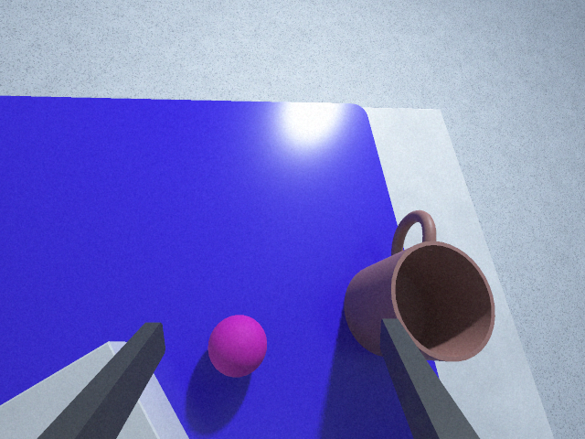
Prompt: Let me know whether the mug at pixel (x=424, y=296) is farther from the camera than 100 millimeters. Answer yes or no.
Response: yes

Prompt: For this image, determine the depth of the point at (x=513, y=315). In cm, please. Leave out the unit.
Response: 106.2

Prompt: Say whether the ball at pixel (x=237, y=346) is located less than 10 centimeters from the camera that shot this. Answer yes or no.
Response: no

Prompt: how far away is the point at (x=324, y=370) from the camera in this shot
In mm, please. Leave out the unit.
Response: 273

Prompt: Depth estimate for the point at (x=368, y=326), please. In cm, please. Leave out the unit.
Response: 25.6

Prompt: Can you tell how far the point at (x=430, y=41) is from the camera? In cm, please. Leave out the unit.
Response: 140.6

